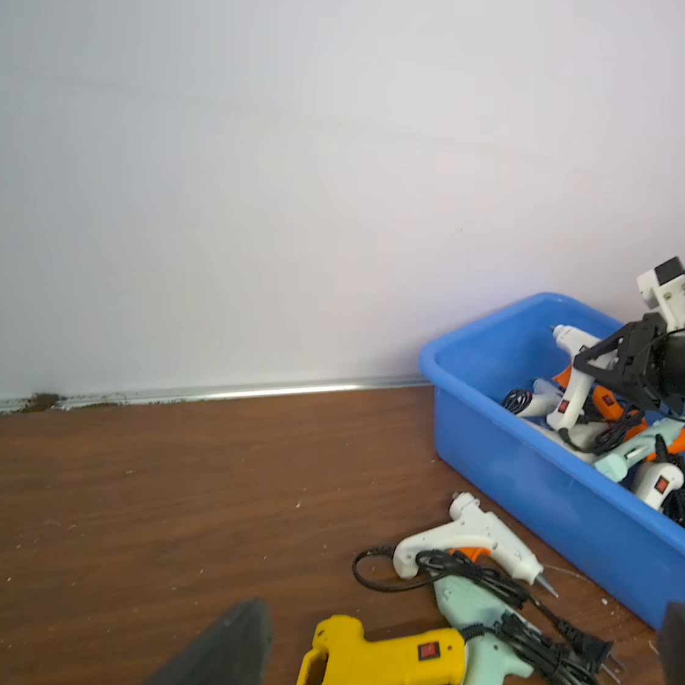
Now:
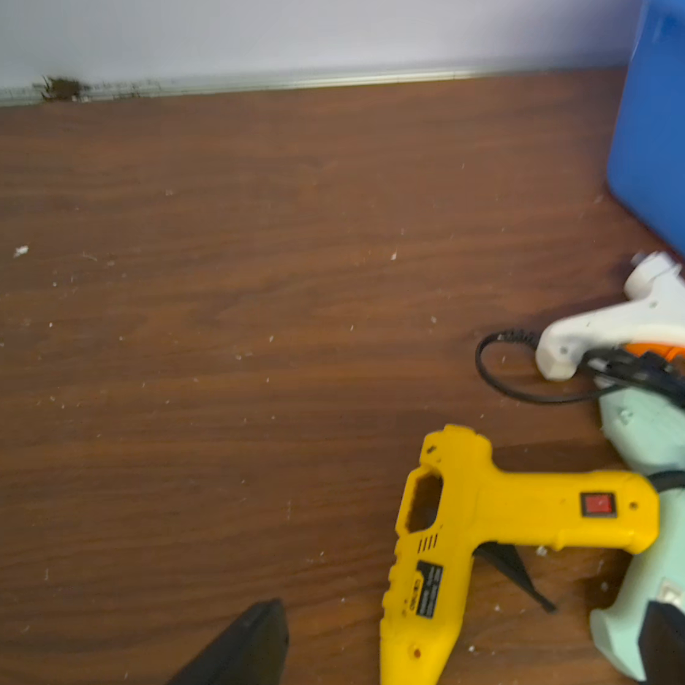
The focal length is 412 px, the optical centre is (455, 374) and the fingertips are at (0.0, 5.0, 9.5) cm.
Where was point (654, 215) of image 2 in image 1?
[464, 470]
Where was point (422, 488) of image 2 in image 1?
[313, 668]
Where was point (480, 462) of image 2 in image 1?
[354, 636]
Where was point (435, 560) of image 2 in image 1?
out of view
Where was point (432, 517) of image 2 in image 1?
[320, 682]
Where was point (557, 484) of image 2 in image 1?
[404, 642]
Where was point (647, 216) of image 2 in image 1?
[460, 470]
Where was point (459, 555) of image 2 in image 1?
out of view
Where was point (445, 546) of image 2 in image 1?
out of view
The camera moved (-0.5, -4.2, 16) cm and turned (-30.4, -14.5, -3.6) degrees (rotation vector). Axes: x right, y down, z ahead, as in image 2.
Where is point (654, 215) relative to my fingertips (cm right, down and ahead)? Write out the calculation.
In image 1: (464, 470)
Lens distortion: small
Corrected for the turn = (464, 470) rotated by (30.4, 14.5, 3.6) degrees = (576, 248)
Disparity in x = 576 - 654 = -78 px
Pixels from centre = 576 - 455 = 121 px
Depth = (focal length * move right - pixels from centre * move ahead) / disparity = (412 * (-0.5) - 121 * 16) / (-78) = (-206 - 1936) / (-78) = -2142 / (-78) = 27.5 cm
Right of the camera ≈ 13.4 cm
Down from the camera ≈ -10.0 cm
From the fingertips = (right, down, depth) - fingertips = (13.4, -10.0, 27.5) - (0.0, 5.0, 9.5) = (13.4, -15.0, 18.0) cm
Would closing now pinch that exact spot? no
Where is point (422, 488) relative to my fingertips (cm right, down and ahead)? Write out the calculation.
In image 1: (313, 668)
Lens distortion: small, but non-square pixels can throw off triangulation
Depth ≈ 19.3 cm
Right of the camera ≈ -1.5 cm
Down from the camera ≈ 5.0 cm
From the fingertips = (right, down, depth) - fingertips = (-1.5, 5.0, 19.3) - (0.0, 5.0, 9.5) = (-1.5, 0.0, 9.8) cm
Would closing now pinch that exact spot? no
